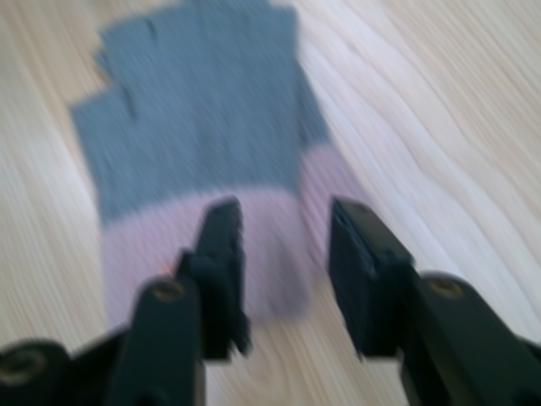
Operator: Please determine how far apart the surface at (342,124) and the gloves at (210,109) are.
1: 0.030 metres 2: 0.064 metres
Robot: 2
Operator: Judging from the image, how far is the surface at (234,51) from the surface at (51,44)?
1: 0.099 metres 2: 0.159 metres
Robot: 1
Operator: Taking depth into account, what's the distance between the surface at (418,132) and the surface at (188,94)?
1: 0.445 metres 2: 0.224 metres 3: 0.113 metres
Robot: 3
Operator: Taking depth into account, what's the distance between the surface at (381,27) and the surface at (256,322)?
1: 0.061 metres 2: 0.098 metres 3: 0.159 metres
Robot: 3
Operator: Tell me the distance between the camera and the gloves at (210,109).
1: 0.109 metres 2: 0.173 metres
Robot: 2
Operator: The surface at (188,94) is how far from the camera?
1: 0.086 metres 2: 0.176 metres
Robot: 2
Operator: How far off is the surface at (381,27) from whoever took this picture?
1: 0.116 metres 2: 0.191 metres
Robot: 2
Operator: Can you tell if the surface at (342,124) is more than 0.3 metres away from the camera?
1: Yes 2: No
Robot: 2
